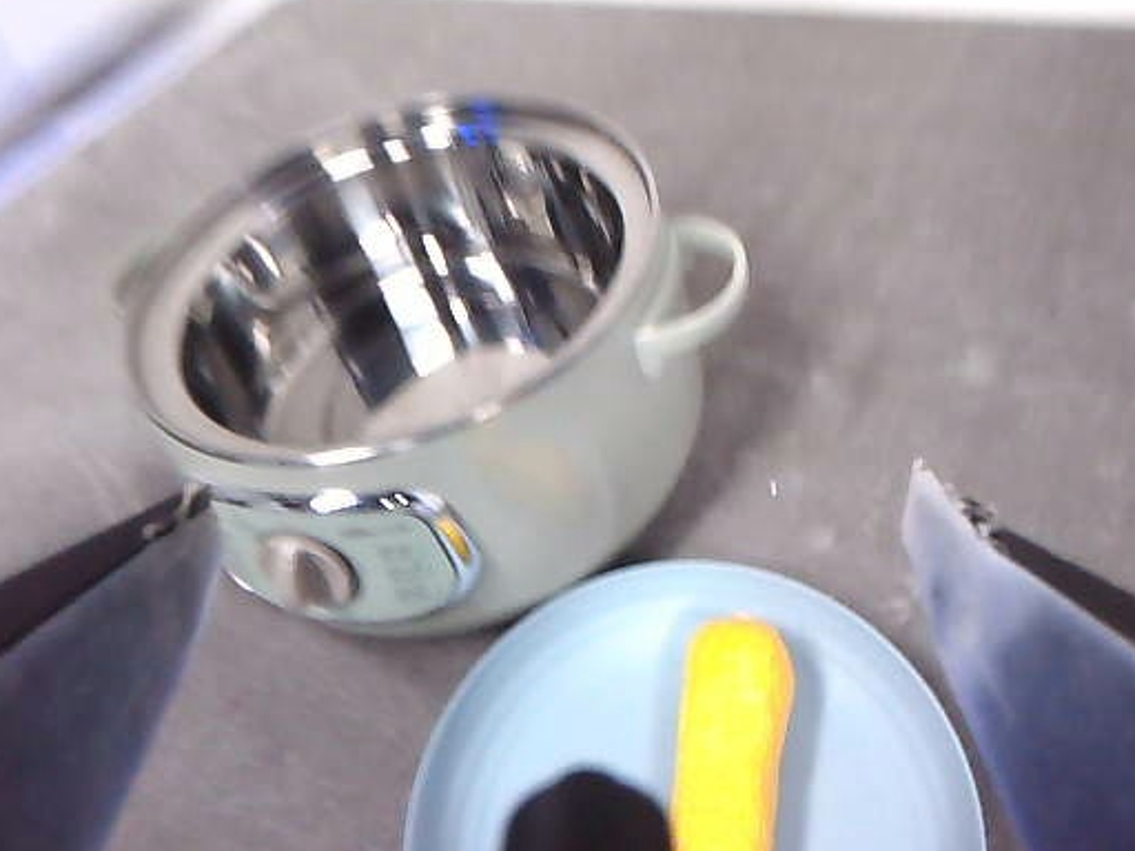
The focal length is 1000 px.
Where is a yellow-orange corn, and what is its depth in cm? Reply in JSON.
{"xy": [739, 683], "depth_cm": 36.3}
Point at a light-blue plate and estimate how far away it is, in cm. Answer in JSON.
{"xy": [577, 688], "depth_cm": 40.6}
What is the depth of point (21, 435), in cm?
61.2
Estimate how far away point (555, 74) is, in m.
0.793
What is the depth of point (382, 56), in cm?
88.8
